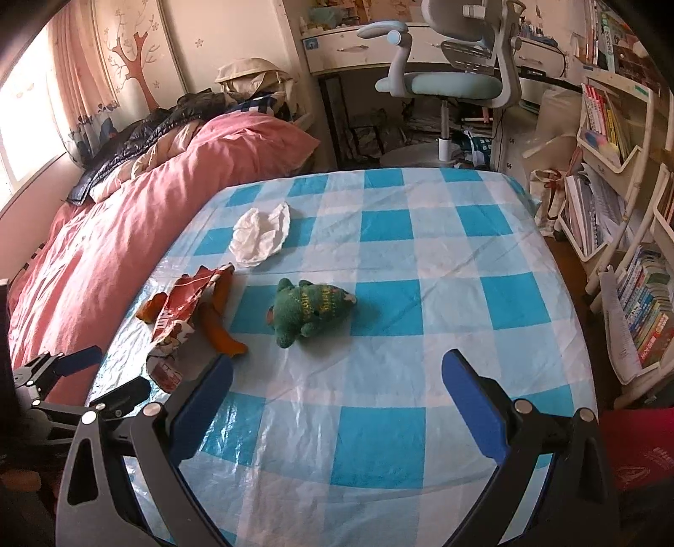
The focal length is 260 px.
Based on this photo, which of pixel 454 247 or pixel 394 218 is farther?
pixel 394 218

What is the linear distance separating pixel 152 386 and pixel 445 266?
0.300m

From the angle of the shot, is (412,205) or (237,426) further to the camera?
(412,205)

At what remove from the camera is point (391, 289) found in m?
0.217

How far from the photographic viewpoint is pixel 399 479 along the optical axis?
0.387ft

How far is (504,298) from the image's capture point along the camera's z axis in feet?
0.603

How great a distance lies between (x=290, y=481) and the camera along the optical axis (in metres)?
0.127

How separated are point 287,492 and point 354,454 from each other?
52mm

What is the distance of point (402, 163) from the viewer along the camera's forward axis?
928 mm

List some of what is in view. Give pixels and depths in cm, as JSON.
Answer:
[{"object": "pale blue desk chair", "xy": [455, 80], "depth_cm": 49.4}]

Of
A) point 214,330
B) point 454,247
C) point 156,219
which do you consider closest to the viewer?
point 214,330

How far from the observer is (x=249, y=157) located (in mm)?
532

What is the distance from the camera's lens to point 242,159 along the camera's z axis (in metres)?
0.518

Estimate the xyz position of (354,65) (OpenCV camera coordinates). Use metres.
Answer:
(0.076, -0.939, 0.824)

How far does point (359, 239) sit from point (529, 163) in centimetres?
80.3

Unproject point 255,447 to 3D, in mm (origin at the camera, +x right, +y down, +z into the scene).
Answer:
(-56, 113, 146)

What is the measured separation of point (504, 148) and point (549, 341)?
3.741 ft

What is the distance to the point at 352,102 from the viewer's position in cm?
136.8
